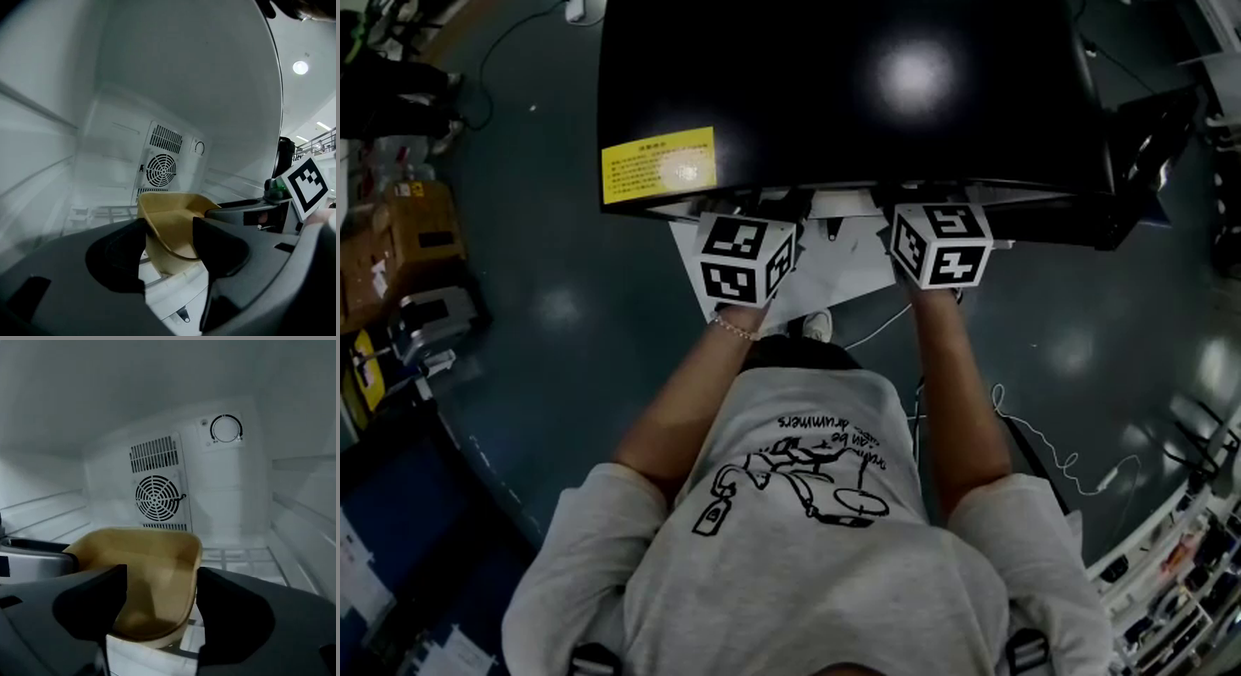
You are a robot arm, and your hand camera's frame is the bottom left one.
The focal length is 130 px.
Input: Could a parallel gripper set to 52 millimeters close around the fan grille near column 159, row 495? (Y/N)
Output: N
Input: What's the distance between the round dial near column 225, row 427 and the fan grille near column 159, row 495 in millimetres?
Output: 142
